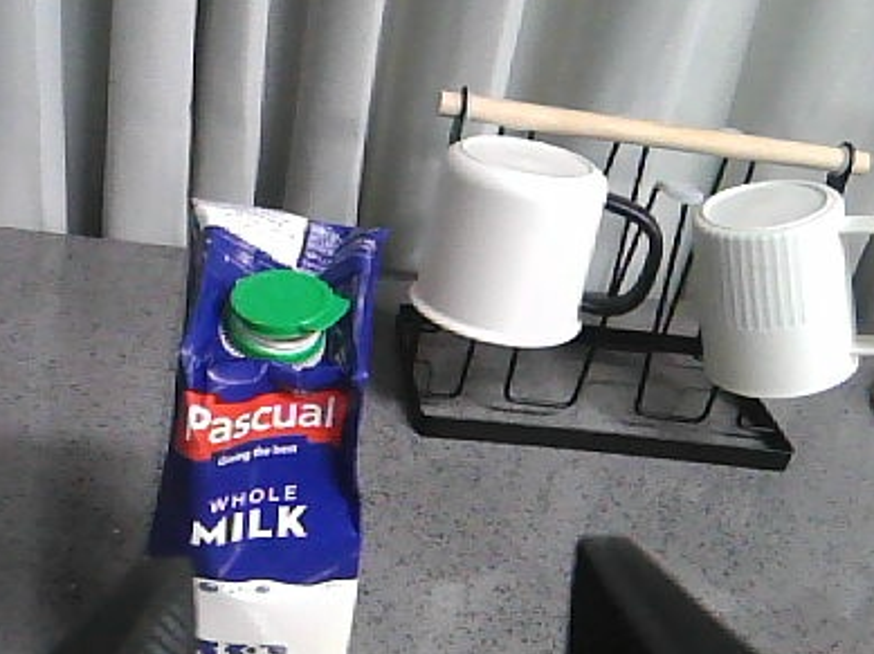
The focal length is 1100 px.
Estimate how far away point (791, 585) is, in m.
0.56
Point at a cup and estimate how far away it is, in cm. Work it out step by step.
Position in the image: (769, 264)
Edges: (794, 181), (805, 395)
Apparent span = sqrt((805 - 794)^2 + (395 - 181)^2) = 214 px
Actual span: about 11.6 cm
Depth = focal length * actual span / apparent span = 1100 * 11.6 / 214 = 59.6 cm
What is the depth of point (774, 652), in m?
0.52
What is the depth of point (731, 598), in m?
0.55
